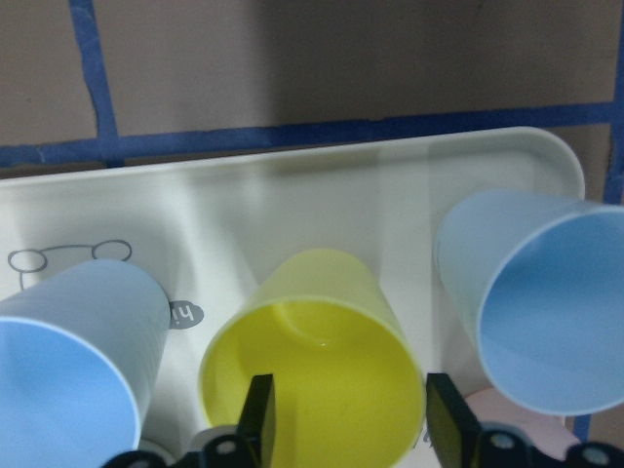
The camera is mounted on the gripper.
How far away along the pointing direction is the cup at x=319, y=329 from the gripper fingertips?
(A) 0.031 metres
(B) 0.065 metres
(B)
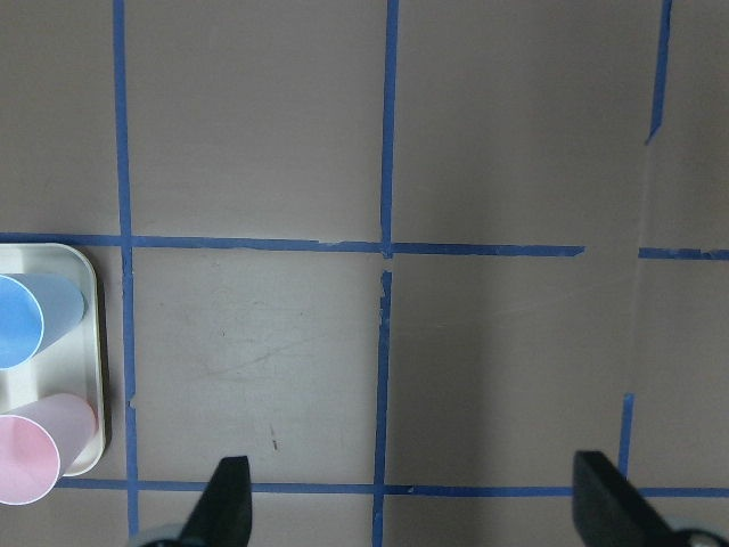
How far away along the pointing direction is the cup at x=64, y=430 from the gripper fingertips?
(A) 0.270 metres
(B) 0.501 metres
(A)
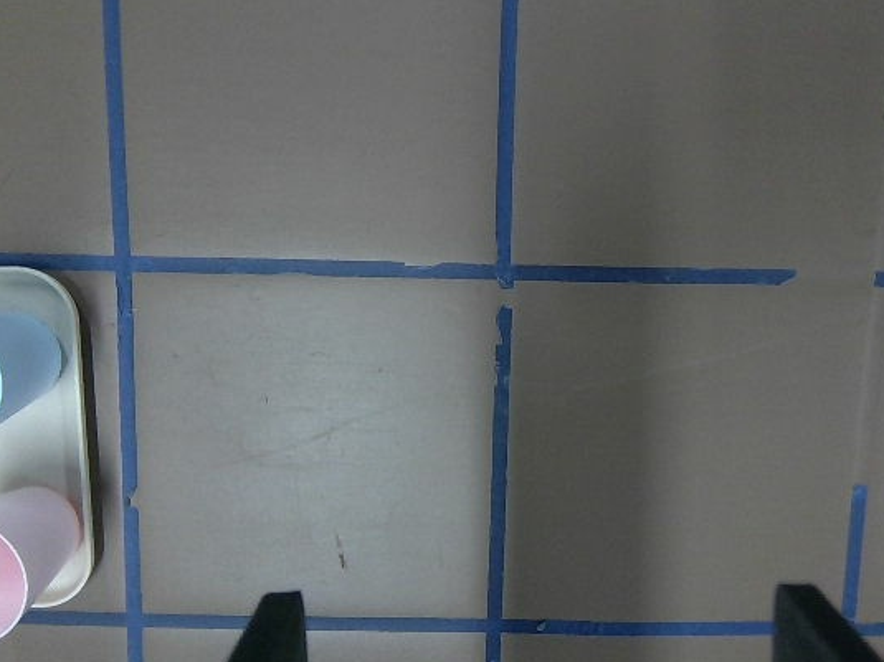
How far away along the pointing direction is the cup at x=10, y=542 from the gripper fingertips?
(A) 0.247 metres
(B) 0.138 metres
(A)
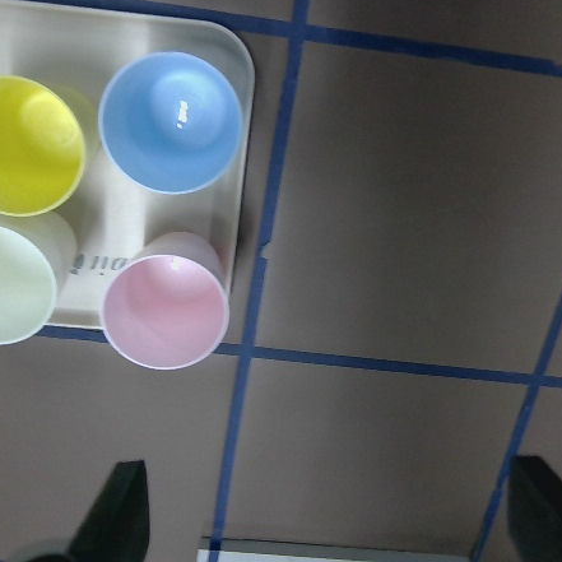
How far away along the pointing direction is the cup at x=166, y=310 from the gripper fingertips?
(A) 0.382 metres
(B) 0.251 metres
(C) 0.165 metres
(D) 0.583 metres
(B)
